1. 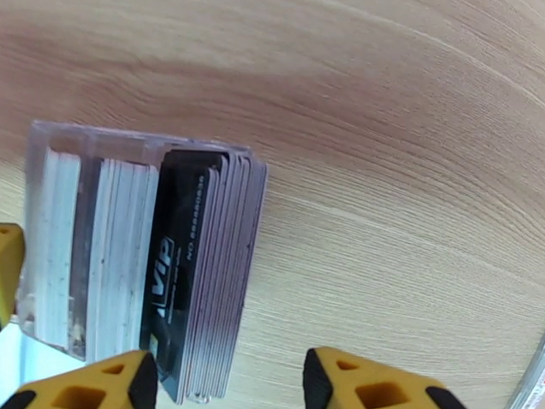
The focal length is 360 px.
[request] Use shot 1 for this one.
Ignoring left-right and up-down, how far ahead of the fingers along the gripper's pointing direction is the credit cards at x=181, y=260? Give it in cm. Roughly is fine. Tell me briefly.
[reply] 3 cm in the pointing direction.
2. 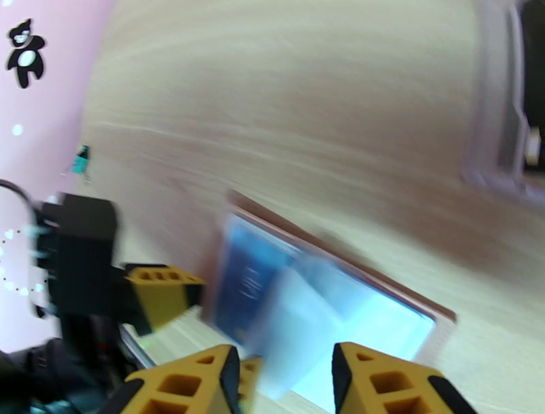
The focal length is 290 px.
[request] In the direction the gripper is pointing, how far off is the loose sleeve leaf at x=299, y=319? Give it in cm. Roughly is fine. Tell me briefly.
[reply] About 6 cm.
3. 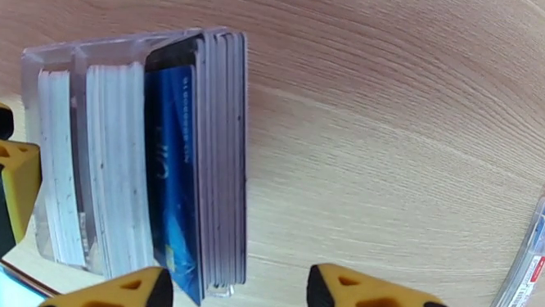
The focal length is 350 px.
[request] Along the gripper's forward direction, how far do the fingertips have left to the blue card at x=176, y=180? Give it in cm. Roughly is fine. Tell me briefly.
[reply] About 3 cm, forward only.
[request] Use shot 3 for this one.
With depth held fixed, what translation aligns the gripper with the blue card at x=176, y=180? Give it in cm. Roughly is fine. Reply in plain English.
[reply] 2 cm left and 1 cm up to line up with the blue card at x=176, y=180.
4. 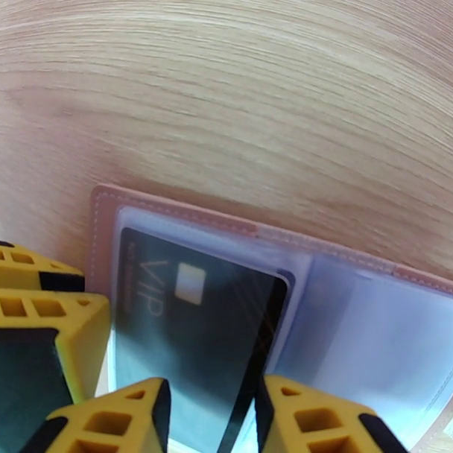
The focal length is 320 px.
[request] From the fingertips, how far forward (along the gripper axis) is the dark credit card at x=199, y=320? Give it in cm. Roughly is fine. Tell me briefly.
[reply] 1 cm.
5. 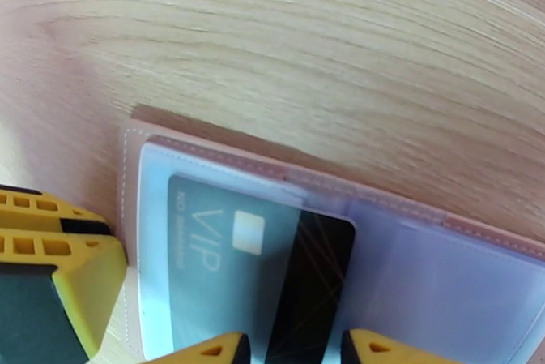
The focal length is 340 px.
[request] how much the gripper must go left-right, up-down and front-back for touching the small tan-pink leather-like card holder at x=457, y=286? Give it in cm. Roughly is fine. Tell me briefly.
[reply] Travel 4 cm right, 2 cm up and 0 cm forward.
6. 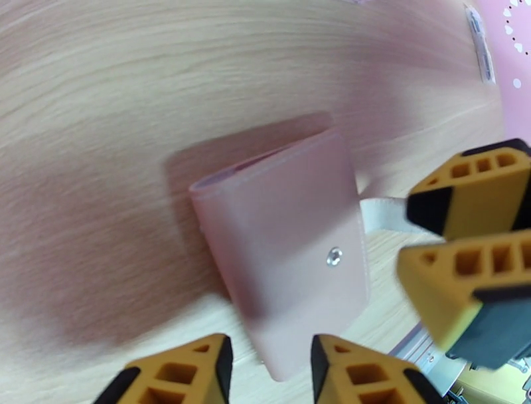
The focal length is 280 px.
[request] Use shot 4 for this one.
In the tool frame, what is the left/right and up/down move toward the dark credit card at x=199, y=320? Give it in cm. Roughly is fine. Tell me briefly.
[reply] Roughly 0 cm left and 2 cm up.
